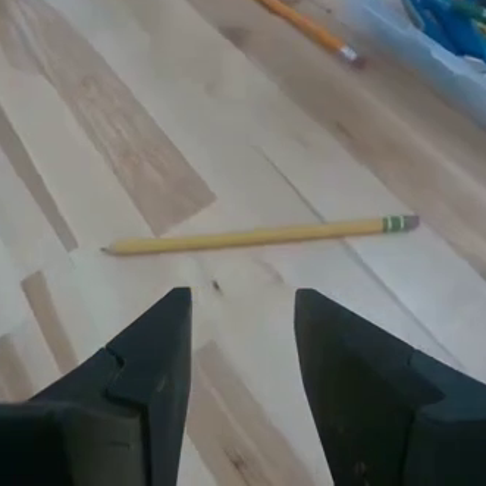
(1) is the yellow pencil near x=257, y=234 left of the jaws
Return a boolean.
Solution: False
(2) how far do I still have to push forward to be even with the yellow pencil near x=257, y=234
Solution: 0.173 metres
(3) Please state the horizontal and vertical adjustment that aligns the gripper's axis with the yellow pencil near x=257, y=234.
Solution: Right 0.025 metres and down 0.051 metres
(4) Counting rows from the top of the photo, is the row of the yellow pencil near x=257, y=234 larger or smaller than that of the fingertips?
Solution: Smaller
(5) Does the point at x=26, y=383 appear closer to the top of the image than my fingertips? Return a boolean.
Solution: False
